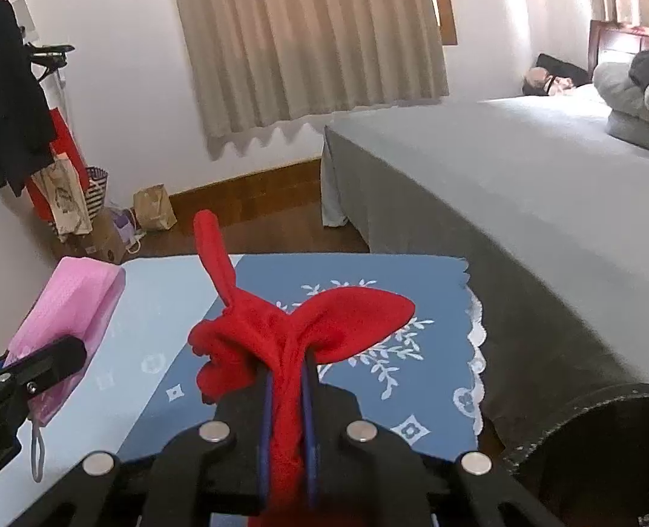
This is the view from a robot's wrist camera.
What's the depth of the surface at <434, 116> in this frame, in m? 1.435 m.
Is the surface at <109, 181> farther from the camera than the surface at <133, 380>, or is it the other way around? The surface at <109, 181>.
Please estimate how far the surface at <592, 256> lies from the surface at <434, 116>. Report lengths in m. 1.119 m.
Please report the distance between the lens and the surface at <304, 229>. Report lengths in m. 1.865 m.
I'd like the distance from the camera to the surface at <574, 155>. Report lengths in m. 0.925 m.
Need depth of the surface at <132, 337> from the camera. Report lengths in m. 0.440 m.
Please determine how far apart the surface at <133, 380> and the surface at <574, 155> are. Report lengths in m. 1.240 m.
